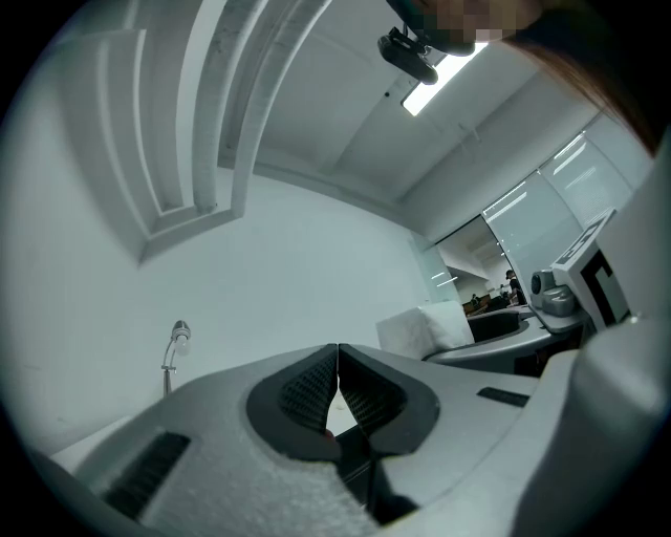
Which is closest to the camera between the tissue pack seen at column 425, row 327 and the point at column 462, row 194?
the tissue pack seen at column 425, row 327
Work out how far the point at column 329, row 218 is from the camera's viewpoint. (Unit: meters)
1.37 m
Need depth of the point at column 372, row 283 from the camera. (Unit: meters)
1.24 m
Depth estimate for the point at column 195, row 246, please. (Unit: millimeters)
696 mm
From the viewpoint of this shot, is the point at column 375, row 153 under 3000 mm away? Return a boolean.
true
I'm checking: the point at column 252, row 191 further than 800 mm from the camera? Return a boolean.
true
